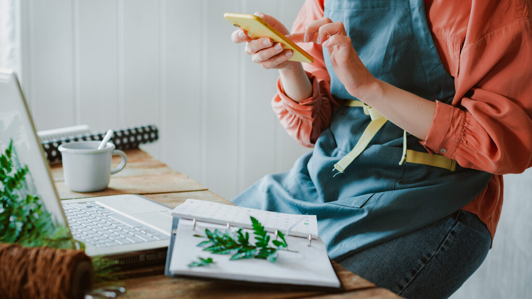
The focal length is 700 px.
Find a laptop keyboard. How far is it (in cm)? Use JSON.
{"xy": [106, 226], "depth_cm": 90.7}
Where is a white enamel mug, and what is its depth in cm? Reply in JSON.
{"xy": [89, 165], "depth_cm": 116.0}
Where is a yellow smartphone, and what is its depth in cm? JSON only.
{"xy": [267, 32], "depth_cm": 105.8}
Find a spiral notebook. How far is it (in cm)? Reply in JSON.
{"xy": [250, 271], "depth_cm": 77.9}
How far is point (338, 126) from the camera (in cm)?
125.3
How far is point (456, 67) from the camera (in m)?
1.10
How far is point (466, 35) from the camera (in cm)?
108.1
